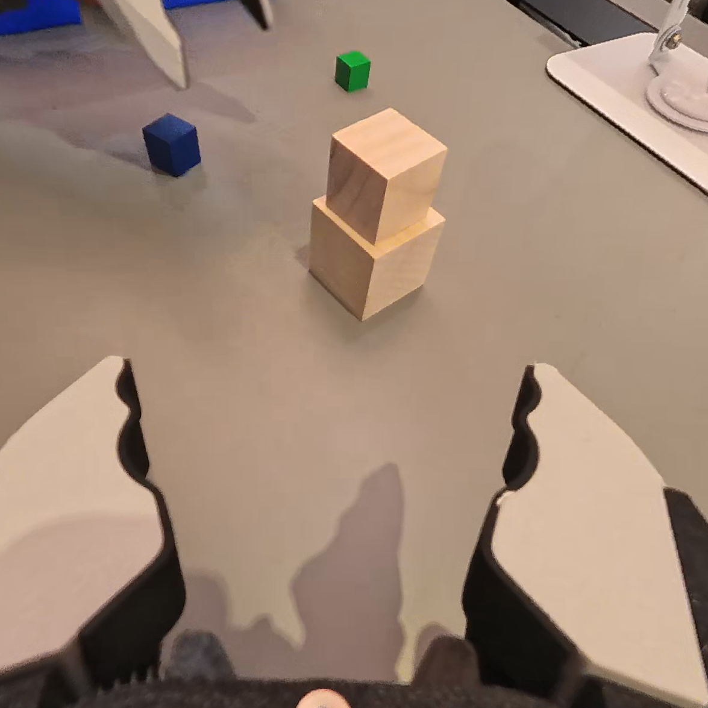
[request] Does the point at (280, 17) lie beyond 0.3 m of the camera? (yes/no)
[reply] yes
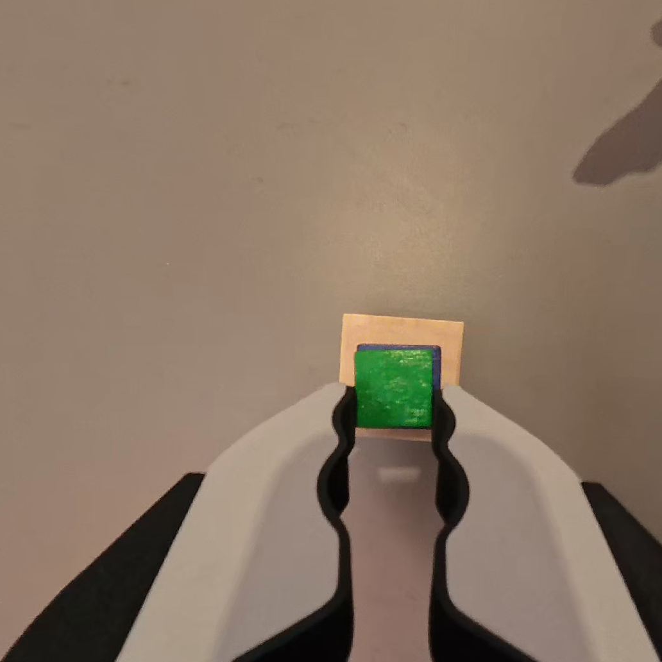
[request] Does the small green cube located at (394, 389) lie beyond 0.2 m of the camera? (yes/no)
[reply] no
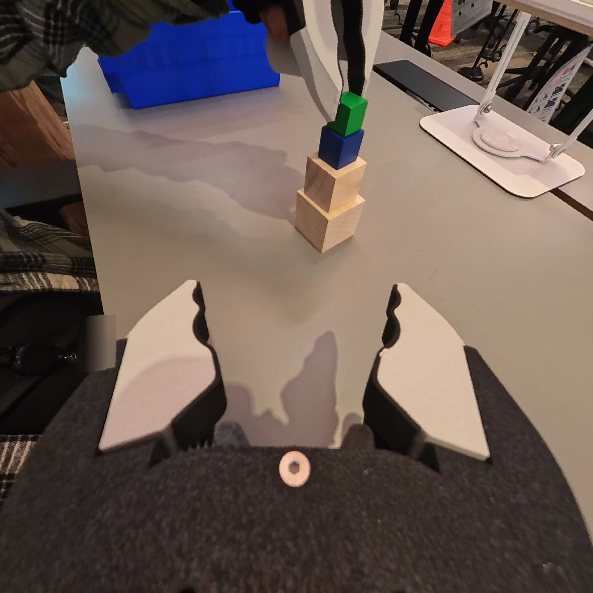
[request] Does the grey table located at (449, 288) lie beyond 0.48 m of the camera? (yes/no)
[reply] no
